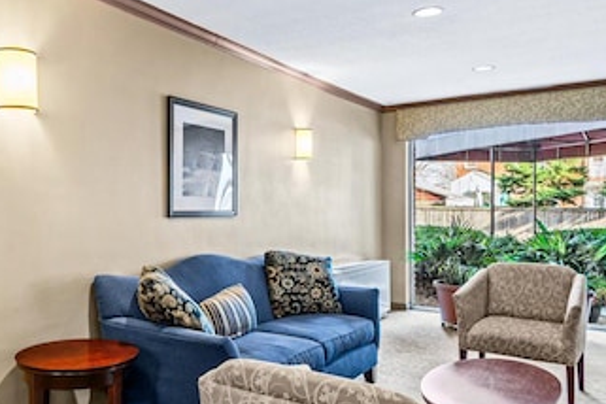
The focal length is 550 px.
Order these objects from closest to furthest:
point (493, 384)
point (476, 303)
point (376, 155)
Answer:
point (493, 384) < point (476, 303) < point (376, 155)

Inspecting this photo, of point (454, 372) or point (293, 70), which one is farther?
point (293, 70)

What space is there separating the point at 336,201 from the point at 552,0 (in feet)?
8.59

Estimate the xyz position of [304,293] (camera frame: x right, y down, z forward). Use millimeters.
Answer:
(-12, 638, 3876)

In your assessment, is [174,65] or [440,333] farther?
[440,333]

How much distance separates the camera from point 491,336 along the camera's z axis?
12.5 ft

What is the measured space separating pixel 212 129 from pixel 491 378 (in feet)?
7.38

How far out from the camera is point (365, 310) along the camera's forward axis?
3.92 m

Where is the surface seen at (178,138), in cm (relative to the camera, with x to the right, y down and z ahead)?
(-81, -40, 345)

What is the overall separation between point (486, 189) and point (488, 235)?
529 mm

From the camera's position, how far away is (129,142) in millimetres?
3091

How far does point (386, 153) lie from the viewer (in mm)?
6703

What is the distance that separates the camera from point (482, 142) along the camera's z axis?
6576mm

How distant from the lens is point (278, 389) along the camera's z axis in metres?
1.32

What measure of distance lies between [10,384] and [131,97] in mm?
1698

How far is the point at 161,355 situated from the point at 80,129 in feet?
4.11

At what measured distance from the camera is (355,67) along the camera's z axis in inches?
190

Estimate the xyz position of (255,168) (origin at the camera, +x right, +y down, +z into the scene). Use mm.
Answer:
(-394, -255, 4340)

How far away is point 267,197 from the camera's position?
4.48 meters

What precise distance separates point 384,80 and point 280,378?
14.3ft

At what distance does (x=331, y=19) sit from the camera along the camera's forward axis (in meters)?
3.63

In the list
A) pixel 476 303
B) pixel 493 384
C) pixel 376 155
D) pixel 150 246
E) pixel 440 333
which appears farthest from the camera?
pixel 376 155

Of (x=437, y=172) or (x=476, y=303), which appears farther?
(x=437, y=172)
